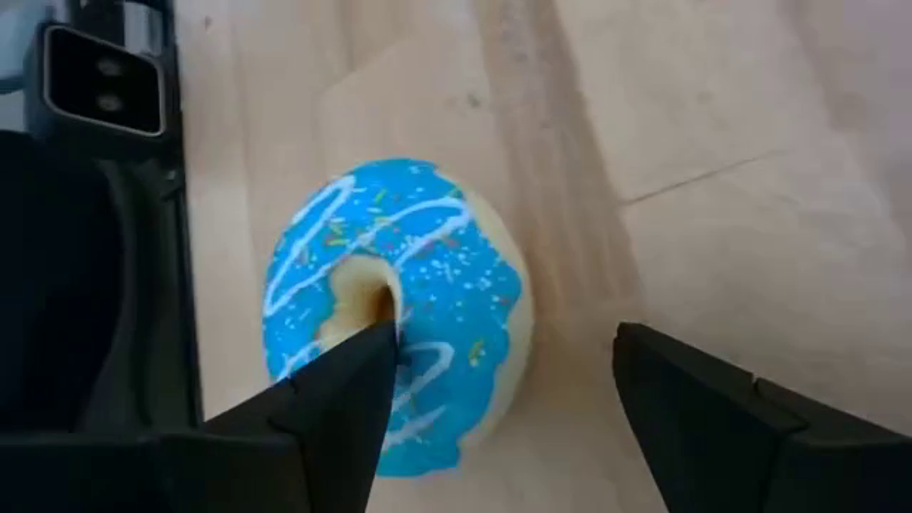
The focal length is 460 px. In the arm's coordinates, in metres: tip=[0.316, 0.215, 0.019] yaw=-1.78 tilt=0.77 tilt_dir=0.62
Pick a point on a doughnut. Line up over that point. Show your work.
Doughnut: at (396, 250)
Going straight down, the gripper lands at: (502, 336)
Offset right in the image: about -0.017 m
Offset up in the image: about 0.020 m
Image right, in the arm's axes = (cos(yaw), sin(yaw)) = (cos(-1.78), sin(-1.78)) = (-0.208, -0.978)
Image up, in the arm's axes = (-sin(yaw), cos(yaw)) = (0.978, -0.208)
Move = offset right * image right + offset up * image up = -0.017 * (-0.208, -0.978) + 0.020 * (0.978, -0.208) = (0.023, 0.012) m
Target = tip + move = (0.316, 0.215) + (0.023, 0.012) = (0.339, 0.227) m
Length of the move = sqrt(0.023^2 + 0.012^2) = 0.026 m
Lined up already (within 0.02 m)? 0.026 >= 0.02, so no
